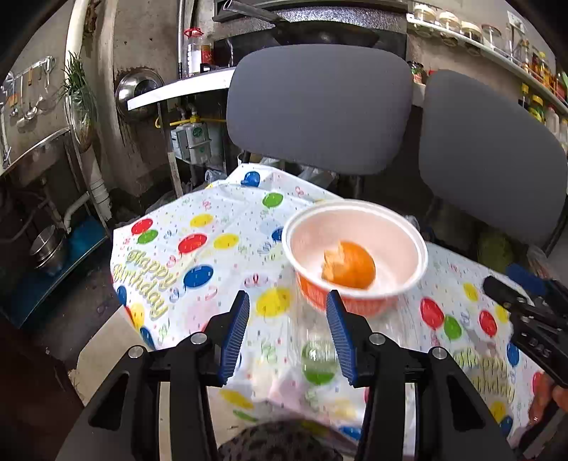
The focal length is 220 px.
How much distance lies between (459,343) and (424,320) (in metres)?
0.066

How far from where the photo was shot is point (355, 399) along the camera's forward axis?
159 millimetres

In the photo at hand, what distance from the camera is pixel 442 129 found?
0.269m

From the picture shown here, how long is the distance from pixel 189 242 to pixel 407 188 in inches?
34.44

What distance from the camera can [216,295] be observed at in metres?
0.250

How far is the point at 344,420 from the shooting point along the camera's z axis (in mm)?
153

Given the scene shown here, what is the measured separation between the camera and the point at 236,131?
17.85 inches

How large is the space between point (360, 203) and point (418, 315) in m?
0.159

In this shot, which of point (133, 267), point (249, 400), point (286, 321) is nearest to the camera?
point (249, 400)

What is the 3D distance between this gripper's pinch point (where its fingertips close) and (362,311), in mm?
92

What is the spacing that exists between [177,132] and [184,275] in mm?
831

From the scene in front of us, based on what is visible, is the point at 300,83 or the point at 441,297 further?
the point at 300,83

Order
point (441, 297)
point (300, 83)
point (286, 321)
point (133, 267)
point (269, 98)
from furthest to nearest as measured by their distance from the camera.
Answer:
point (269, 98), point (300, 83), point (133, 267), point (441, 297), point (286, 321)

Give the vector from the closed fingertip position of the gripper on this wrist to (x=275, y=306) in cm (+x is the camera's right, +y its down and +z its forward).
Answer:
(-1.1, 3.8, 10.8)

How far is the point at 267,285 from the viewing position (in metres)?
0.264

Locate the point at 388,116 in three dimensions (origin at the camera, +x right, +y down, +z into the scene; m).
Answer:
(0.173, -0.211, 0.294)

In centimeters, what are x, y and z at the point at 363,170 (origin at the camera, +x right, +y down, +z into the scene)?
(14.0, -13.0, 36.3)

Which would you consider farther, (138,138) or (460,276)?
(138,138)

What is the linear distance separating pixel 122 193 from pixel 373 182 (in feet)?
4.842

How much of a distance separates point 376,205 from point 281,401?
23.9cm

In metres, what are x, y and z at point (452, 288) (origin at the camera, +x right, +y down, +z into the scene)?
(0.260, 0.072, 0.262)

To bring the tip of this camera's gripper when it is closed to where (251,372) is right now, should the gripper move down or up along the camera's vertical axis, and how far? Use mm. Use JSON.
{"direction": "down", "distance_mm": 89}

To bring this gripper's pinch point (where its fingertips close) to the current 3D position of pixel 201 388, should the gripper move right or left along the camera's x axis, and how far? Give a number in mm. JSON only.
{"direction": "left", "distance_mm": 26}

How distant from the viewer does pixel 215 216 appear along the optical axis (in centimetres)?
38.9

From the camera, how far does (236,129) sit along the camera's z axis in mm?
451

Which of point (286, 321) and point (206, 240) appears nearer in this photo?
point (286, 321)

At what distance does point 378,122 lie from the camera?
0.308m
